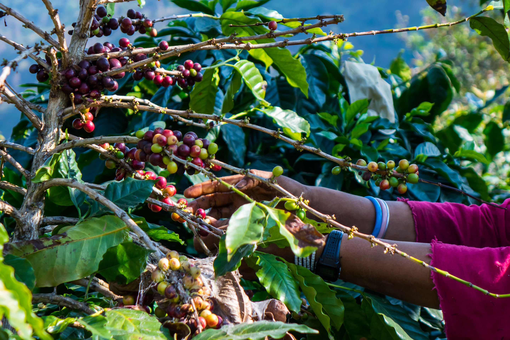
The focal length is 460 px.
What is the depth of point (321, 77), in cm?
80.9
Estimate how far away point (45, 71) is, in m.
0.454
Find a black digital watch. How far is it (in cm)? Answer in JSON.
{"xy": [330, 257], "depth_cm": 53.3}
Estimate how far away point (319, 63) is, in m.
0.821
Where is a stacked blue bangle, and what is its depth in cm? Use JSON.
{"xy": [377, 215], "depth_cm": 66.4}
